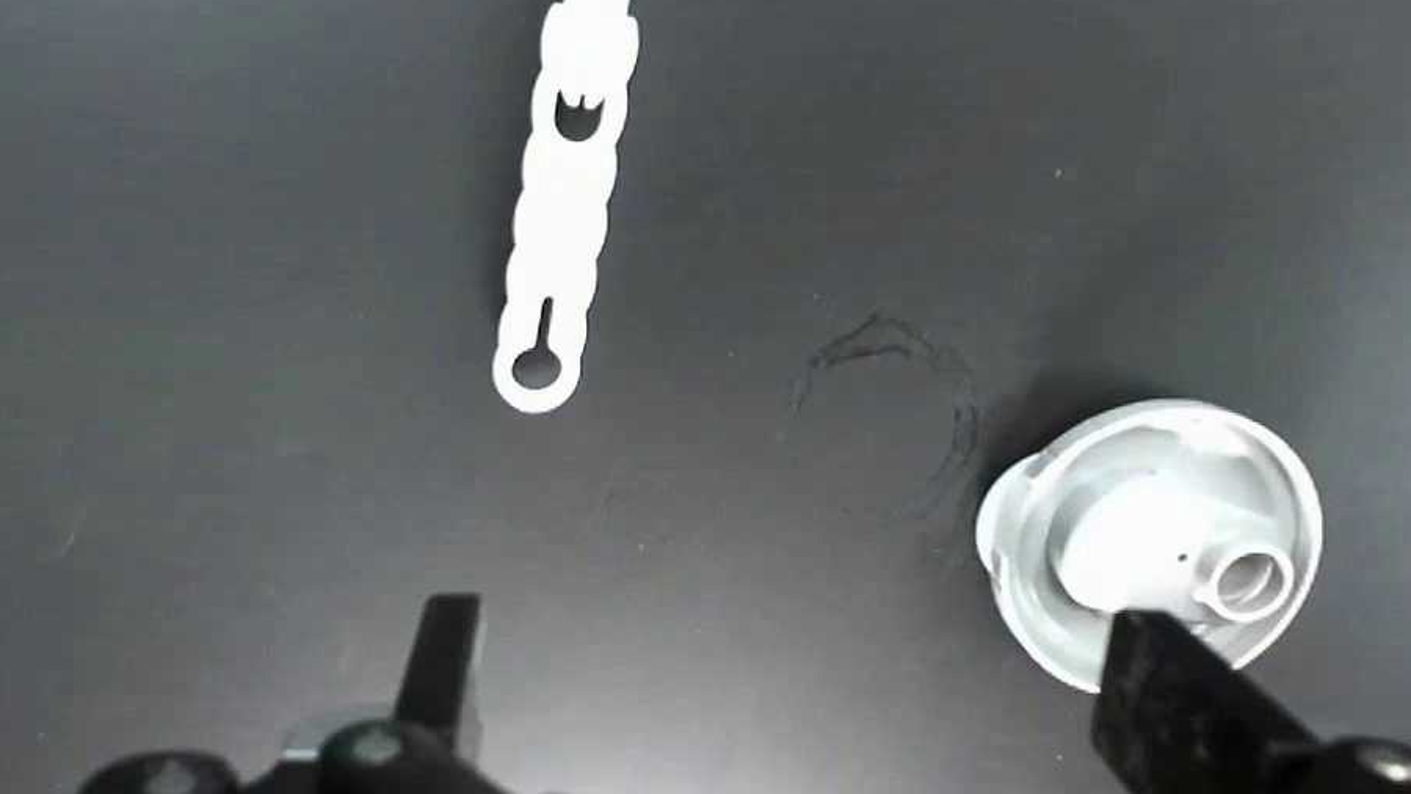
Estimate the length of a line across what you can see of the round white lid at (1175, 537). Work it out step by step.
True size: about 9.1 cm
Opposite edges: (985, 570), (1322, 512)
Size in pixels = sqrt((1322 - 985)^2 + (570 - 512)^2) = 342 px
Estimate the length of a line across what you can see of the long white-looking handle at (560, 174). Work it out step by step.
True size: about 2.3 cm
Opposite edges: (521, 169), (614, 183)
Size in pixels = sqrt((614 - 521)^2 + (183 - 169)^2) = 94 px
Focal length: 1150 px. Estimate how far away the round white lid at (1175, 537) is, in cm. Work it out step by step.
Depth = focal length * true size / size in pixels = 1150 * 9.1 / 342 = 30.6 cm
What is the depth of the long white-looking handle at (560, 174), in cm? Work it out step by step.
Depth = focal length * true size / size in pixels = 1150 * 2.3 / 94 = 28.1 cm
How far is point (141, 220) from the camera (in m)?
0.279
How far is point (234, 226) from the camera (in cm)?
28.2
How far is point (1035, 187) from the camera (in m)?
0.300
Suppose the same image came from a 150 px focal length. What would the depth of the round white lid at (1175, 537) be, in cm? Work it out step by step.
Depth = focal length * true size / size in pixels = 150 * 9.1 / 342 = 4.0 cm
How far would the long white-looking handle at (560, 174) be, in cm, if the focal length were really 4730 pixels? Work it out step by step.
Depth = focal length * true size / size in pixels = 4730 * 2.3 / 94 = 115.7 cm
